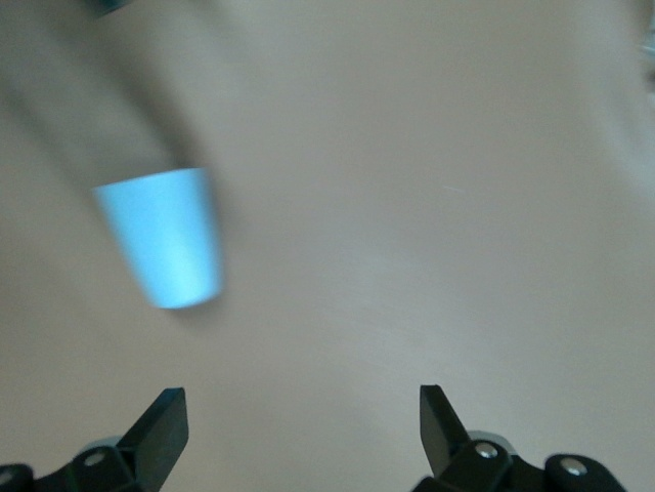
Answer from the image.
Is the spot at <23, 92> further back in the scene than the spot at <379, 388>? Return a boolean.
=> false
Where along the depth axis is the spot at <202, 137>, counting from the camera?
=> roughly 35.5 centimeters
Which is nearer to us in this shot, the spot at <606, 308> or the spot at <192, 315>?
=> the spot at <192, 315>
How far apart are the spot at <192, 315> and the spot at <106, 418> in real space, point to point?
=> roughly 12.6 centimeters
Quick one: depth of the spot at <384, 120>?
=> roughly 38.3 centimeters
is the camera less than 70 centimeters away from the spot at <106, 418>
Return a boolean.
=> true
